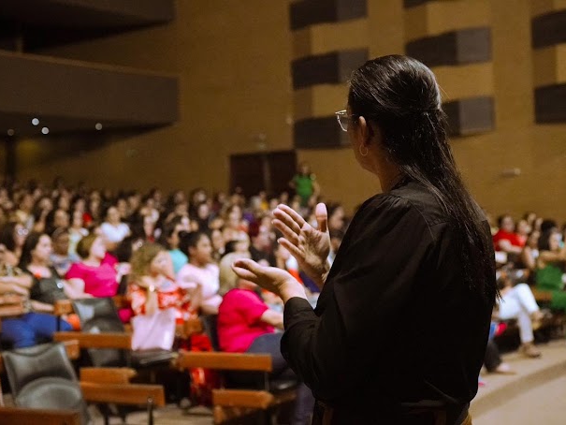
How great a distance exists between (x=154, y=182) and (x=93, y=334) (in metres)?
11.6

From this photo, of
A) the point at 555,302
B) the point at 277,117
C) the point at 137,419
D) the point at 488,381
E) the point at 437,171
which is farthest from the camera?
the point at 277,117

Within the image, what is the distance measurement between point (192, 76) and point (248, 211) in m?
5.28

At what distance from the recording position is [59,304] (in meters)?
4.64

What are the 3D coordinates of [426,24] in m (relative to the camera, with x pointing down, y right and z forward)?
(-2.73, 2.08, 12.05)

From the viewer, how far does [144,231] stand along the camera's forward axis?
8056mm

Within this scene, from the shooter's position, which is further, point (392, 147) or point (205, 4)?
point (205, 4)

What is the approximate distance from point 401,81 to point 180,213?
7273 millimetres

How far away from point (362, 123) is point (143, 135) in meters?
14.8

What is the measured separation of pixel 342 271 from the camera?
1.27 m

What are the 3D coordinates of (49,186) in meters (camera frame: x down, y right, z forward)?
(-0.52, -4.76, 16.95)

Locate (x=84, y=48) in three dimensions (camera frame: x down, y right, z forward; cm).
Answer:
(-330, -399, 1674)

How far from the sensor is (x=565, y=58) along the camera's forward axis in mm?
11058

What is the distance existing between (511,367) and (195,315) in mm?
2410

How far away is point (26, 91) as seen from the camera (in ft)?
43.2

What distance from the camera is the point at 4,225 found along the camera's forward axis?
21.3 feet

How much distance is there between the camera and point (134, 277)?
192 inches

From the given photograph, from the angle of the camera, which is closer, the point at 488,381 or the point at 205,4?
the point at 488,381

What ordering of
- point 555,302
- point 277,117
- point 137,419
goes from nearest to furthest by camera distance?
point 137,419
point 555,302
point 277,117

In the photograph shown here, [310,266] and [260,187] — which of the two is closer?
[310,266]

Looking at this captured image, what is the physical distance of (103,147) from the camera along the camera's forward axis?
16.5 meters

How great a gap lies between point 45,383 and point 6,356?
0.21 meters

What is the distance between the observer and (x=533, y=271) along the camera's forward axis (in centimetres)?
753
